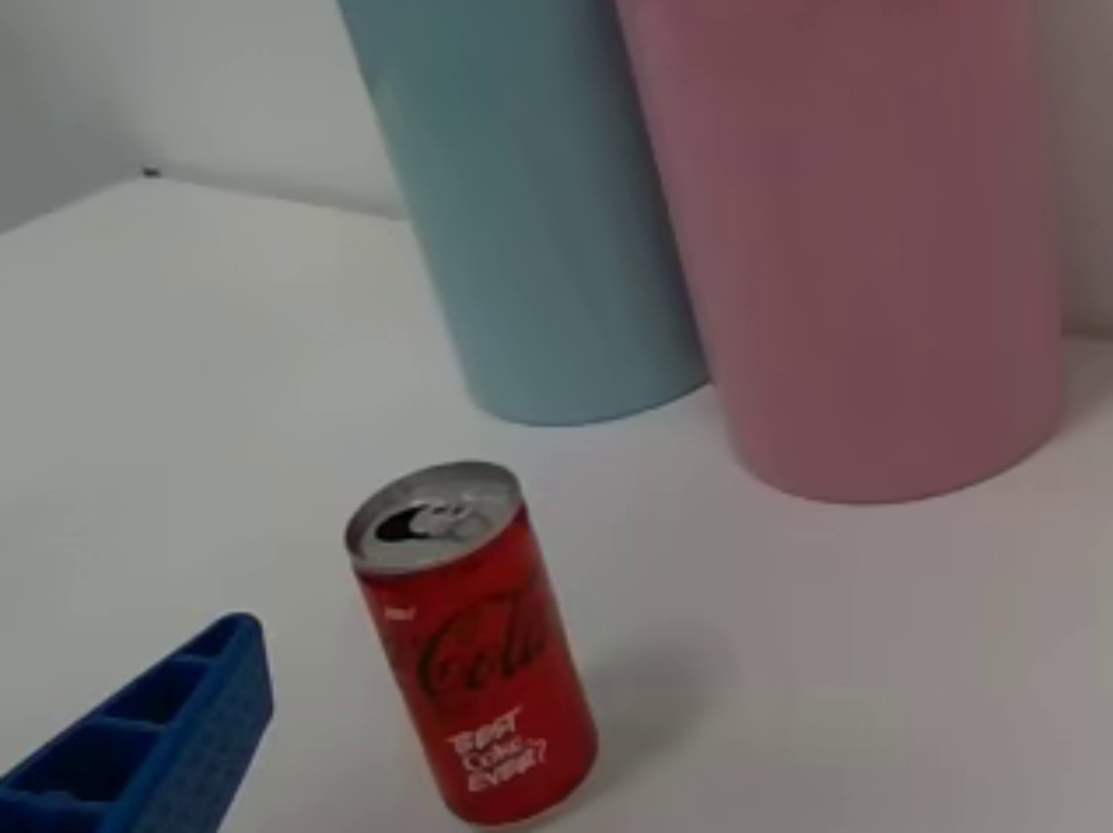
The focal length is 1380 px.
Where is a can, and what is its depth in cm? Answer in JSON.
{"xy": [456, 579], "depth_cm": 38.2}
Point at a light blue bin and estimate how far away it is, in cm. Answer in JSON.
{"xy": [498, 75], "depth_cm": 56.9}
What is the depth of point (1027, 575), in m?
0.488
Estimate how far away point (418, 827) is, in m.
0.431
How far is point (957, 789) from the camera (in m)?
0.407
